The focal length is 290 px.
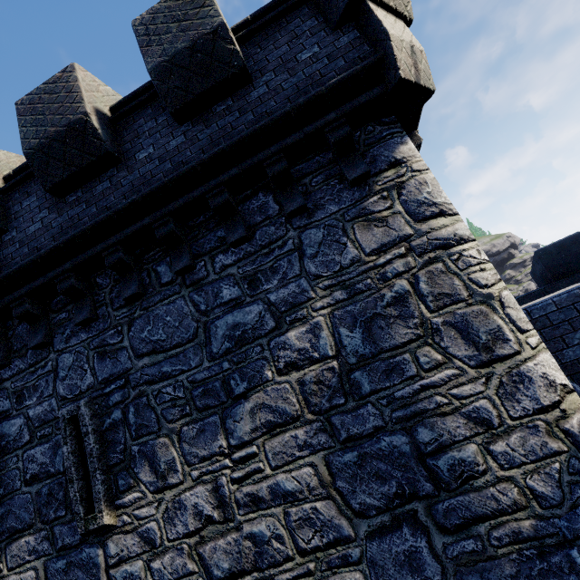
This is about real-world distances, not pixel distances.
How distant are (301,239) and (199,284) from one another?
1.76 metres

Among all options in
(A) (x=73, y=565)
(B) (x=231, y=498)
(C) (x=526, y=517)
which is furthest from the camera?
(A) (x=73, y=565)

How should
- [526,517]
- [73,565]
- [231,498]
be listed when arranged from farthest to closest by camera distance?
[73,565] → [231,498] → [526,517]

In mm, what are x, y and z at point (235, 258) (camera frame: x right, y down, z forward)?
(-858, -489, 4539)

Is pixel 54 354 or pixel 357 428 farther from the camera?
pixel 54 354

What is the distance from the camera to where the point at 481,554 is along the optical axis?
3137 mm

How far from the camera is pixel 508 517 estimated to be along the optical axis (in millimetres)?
3135

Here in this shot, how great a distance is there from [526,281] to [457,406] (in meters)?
93.7

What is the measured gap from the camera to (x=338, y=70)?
13.6ft

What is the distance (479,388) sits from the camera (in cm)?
342

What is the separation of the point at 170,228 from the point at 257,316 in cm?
194

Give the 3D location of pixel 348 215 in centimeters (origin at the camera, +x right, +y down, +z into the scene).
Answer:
(85, -109, 421)

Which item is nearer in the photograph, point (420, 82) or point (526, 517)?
point (526, 517)

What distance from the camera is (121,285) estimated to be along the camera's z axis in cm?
484

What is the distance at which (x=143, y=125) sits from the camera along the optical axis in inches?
192

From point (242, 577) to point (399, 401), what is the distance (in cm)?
300

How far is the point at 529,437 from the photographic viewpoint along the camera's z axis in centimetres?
322

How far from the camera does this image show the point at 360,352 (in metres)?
3.82

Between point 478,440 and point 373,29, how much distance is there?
5462mm

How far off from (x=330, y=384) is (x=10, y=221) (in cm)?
631

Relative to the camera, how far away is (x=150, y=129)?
4828 mm

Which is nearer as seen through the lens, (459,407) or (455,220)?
(459,407)

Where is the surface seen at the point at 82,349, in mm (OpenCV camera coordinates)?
(-3552, 1014, 4953)
